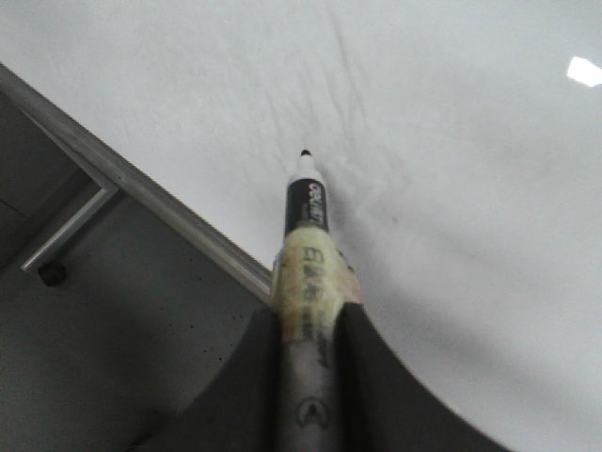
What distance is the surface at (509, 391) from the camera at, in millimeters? Close to 196mm.
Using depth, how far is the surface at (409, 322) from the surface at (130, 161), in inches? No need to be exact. About 8in.
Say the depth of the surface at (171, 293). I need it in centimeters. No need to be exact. It's roughly 116cm from the lens.
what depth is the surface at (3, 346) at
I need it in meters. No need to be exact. It's roughly 1.16m from the lens.
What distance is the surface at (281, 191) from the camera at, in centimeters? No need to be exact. I'd say 23cm.
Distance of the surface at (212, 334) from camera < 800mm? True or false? False
